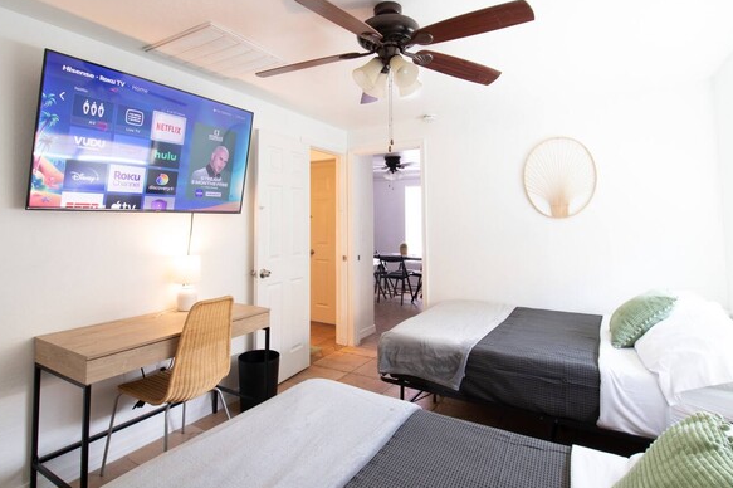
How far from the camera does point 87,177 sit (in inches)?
79.2

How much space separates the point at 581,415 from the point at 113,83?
10.0ft

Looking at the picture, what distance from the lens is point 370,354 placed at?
162 inches

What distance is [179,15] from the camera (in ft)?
6.46

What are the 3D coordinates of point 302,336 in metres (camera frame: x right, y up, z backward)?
(-0.62, -0.88, -3.68)

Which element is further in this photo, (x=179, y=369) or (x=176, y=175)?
(x=176, y=175)

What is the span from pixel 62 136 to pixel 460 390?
2.59 metres

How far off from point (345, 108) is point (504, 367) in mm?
2549

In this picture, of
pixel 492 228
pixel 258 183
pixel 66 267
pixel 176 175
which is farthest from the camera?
pixel 492 228

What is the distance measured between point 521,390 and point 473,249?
1820mm

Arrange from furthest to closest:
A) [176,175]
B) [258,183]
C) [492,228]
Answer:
[492,228]
[258,183]
[176,175]

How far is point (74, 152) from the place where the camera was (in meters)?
1.94

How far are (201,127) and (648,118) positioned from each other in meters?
3.41

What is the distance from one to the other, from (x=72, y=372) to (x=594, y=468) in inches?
84.9

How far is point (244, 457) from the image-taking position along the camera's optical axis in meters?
1.23

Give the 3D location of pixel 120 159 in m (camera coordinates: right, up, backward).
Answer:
(-1.39, 0.48, -2.13)

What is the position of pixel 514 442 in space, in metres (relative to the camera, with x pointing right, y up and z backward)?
(0.53, -0.71, -1.42)

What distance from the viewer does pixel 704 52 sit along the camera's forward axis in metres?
2.56

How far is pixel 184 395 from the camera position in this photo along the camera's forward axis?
2127mm

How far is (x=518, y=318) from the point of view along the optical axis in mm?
3087

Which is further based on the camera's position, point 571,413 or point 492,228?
point 492,228

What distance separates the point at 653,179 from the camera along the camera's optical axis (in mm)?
3199

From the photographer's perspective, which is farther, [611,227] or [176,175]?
[611,227]
